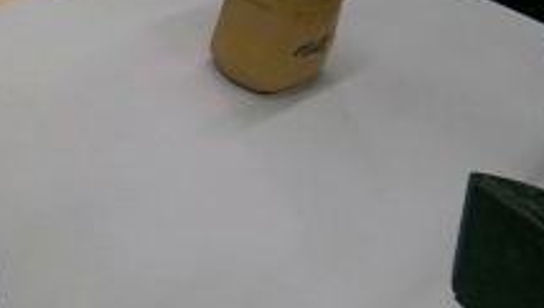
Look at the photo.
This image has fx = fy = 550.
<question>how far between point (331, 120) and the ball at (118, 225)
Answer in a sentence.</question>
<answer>I'd need a view that shows the ball, and this one doesn't.</answer>
